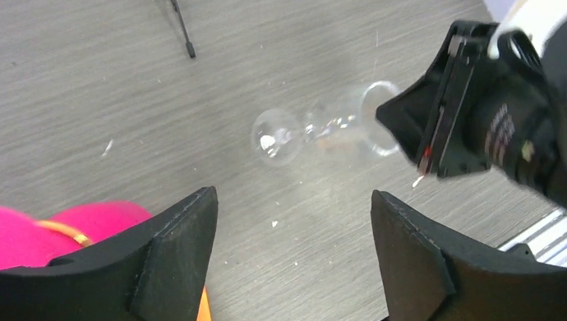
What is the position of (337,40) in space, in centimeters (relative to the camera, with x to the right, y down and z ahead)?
(8.6, -19.0, 55.4)

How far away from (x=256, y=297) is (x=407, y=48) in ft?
1.485

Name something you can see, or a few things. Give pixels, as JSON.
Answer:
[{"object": "held glass", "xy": [320, 128]}]

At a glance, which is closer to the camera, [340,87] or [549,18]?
[549,18]

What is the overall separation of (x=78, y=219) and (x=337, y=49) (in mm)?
444

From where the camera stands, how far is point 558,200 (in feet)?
0.549

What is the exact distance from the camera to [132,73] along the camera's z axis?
0.490m

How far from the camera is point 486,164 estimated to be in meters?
0.238

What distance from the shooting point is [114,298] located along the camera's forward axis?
69 millimetres

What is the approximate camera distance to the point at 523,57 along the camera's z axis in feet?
0.624

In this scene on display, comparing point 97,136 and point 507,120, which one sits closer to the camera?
point 507,120

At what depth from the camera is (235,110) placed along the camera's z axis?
0.509 meters

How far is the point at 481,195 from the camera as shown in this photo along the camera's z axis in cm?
56.3

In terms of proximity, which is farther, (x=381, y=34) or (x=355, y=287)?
(x=381, y=34)

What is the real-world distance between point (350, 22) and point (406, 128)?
0.350 meters

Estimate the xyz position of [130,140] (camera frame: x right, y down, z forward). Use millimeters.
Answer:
(-202, -26, 477)

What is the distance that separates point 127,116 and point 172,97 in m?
0.064

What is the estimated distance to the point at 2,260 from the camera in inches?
5.19
